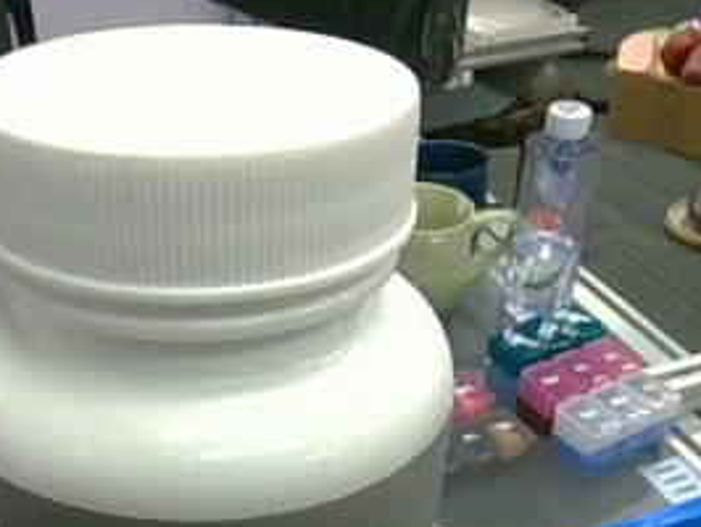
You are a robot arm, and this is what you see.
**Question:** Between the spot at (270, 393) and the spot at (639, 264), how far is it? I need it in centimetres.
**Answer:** 260

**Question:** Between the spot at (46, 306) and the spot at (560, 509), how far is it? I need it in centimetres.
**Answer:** 67

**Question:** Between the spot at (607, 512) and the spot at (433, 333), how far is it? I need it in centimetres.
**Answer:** 65

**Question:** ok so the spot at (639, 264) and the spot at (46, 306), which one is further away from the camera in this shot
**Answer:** spot at (639, 264)

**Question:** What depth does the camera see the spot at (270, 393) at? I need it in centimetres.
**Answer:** 9

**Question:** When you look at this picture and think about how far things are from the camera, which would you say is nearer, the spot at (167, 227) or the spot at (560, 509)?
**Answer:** spot at (167, 227)

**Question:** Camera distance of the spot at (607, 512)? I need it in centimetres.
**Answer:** 71

